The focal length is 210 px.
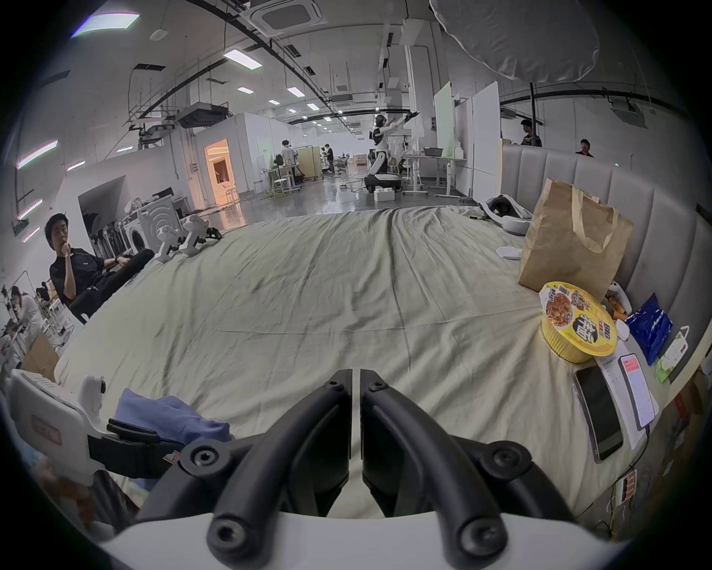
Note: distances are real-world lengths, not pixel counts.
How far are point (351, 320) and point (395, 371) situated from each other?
12.5cm

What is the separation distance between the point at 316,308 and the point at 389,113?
7.280m

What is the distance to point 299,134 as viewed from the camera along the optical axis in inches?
222.04

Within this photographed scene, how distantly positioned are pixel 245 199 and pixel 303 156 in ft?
7.427

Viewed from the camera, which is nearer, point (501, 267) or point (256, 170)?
point (501, 267)

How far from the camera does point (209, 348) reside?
0.321m

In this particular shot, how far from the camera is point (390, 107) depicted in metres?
5.069

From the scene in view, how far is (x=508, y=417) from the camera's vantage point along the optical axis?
18.6 cm

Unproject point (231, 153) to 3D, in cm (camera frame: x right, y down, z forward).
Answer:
(-404.7, -430.8, 523.5)

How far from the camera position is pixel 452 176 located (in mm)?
3605

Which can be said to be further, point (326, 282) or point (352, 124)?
point (352, 124)

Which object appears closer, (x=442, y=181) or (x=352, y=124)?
(x=442, y=181)

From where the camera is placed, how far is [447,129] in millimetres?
2891

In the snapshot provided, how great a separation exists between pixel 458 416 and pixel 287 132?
7948 mm

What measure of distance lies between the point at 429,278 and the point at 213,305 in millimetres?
509

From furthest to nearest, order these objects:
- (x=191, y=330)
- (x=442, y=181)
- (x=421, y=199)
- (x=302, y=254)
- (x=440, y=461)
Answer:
1. (x=442, y=181)
2. (x=421, y=199)
3. (x=302, y=254)
4. (x=191, y=330)
5. (x=440, y=461)

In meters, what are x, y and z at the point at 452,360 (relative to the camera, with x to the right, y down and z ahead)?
(0.140, 0.109, 0.274)

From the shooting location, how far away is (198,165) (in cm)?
515.1

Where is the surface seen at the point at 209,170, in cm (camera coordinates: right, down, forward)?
(-494.4, -389.0, 529.8)

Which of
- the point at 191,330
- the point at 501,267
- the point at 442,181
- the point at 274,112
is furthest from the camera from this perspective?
the point at 274,112

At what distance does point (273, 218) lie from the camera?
10.914ft

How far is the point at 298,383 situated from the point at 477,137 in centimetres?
357.8

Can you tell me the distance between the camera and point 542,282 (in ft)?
1.130
